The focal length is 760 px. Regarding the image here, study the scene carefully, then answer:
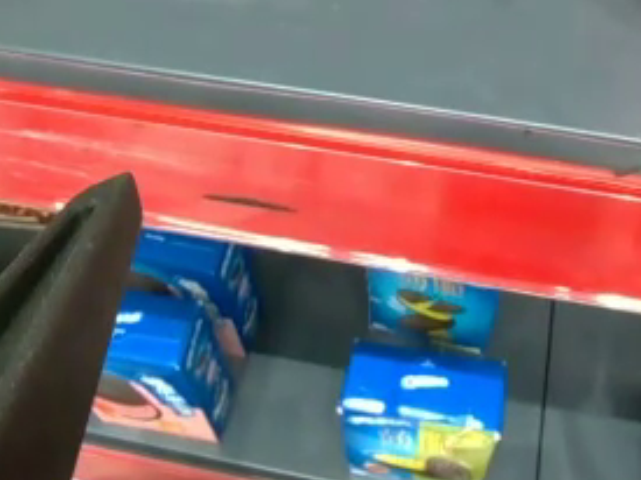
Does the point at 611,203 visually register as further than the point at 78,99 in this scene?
No

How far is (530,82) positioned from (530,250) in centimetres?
4.6

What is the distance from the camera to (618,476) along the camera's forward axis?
544 mm

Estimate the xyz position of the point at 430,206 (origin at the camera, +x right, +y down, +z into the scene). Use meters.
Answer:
(0.030, -0.009, 0.208)

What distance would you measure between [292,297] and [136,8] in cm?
42.1

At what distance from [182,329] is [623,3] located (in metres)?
0.35

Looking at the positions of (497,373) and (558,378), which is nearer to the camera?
(497,373)

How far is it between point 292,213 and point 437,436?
0.30 m

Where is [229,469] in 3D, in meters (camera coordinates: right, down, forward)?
(-0.066, 0.170, 0.575)

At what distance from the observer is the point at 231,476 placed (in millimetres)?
574

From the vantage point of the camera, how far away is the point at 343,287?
2.094ft

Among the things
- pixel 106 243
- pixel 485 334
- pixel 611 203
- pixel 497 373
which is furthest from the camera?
pixel 485 334

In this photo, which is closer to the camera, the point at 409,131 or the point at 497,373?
the point at 409,131

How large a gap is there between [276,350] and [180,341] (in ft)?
0.46

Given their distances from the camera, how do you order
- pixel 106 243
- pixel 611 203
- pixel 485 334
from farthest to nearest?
pixel 485 334
pixel 611 203
pixel 106 243

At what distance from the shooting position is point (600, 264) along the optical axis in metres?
0.20

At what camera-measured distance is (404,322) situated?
58.2 centimetres

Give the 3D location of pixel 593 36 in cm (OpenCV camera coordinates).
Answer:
(7.9, -5.9, 21.3)

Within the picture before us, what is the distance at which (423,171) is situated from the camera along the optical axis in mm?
202

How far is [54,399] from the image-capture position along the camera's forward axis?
3.71 inches

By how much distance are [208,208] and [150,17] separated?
0.202 feet

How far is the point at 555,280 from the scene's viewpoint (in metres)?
0.21

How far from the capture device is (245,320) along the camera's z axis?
602 mm
